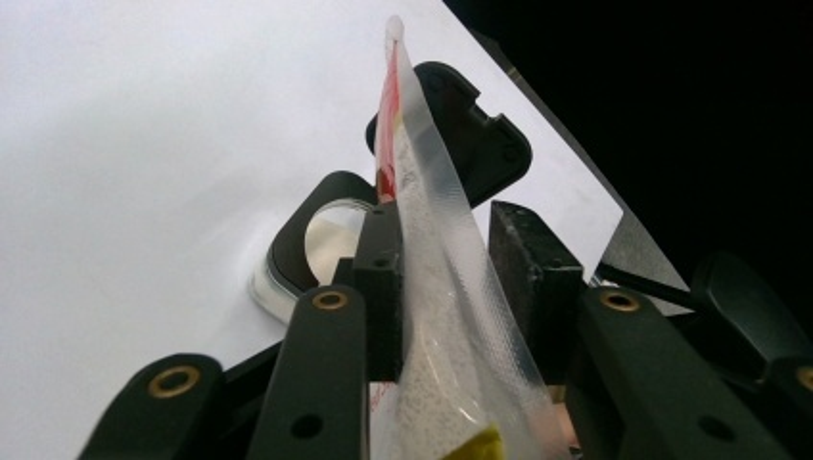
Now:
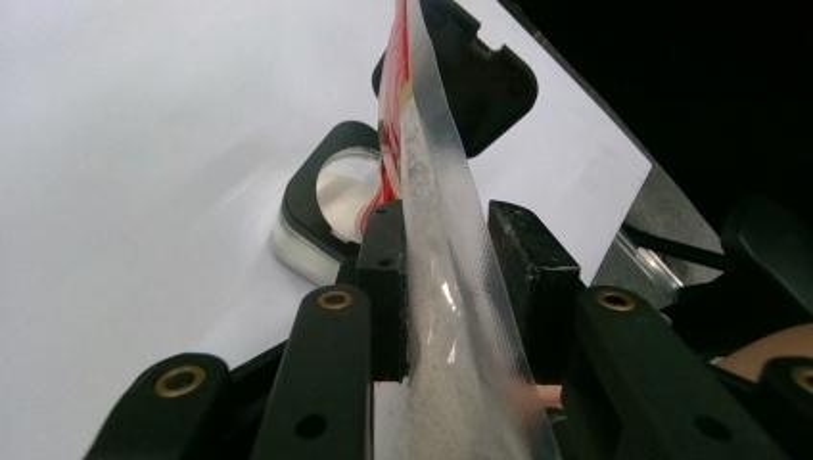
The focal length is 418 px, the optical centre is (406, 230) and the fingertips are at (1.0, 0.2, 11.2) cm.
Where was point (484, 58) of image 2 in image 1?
[481, 124]
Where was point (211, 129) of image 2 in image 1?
[194, 166]
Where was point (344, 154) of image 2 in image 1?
[335, 204]
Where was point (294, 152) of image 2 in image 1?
[278, 194]
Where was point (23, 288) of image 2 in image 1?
out of view
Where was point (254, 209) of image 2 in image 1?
[234, 252]
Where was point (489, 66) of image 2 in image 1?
[486, 130]
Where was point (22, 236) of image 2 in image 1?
out of view
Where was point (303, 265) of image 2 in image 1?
[284, 314]
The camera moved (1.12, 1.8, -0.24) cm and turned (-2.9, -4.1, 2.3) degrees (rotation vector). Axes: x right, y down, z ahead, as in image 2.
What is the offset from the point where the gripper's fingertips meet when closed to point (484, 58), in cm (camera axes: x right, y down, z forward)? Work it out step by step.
In image 1: (481, 124)
Lens distortion: small
Without the rotation = (481, 124) rotated by (2.9, 4.1, -2.3) degrees = (509, 96)
Disparity in y = 96 - 58 = 38 px
Pixels from centre = 96 - 230 = -134 px
Depth = (focal length · move down - pixels from centre · move ahead) / disparity = (418 · 1.8 - (-134) · (-0.24)) / 38 = (752.4 - 32.16) / 38 = 720.24 / 38 = 19.0 cm
Right of the camera = (x - centre x) · depth / focal length = (484 - 406) · 19.0 / 418 = 3.5 cm
Down from the camera = (y - centre y) · depth / focal length = (58 - 230) · 19.0 / 418 = -7.8 cm
Offset = (right, down, depth) - fingertips = (3.5, -7.8, 19.0) - (1.0, 0.2, 11.2) = (2.5, -8.0, 7.8) cm
Between the fingers? no
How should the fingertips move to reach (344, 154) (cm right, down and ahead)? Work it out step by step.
In image 1: (335, 204)
Lens distortion: small
Without the rotation = (335, 204) rotated by (2.9, 4.1, -2.3) degrees = (364, 185)
Disparity in y = 185 - 154 = 31 px
Pixels from centre = 185 - 230 = -45 px
Depth = (focal length · move down - pixels from centre · move ahead) / disparity = (418 · 1.8 - (-45) · (-0.24)) / 31 = (752.4 - 10.8) / 31 = 741.6 / 31 = 23.9 cm
Right of the camera = (x - centre x) · depth / focal length = (344 - 406) · 23.9 / 418 = -3.5 cm
Down from the camera = (y - centre y) · depth / focal length = (154 - 230) · 23.9 / 418 = -4.3 cm
Offset = (right, down, depth) - fingertips = (-3.5, -4.3, 23.9) - (1.0, 0.2, 11.2) = (-4.5, -4.5, 12.7) cm
Between the fingers? no
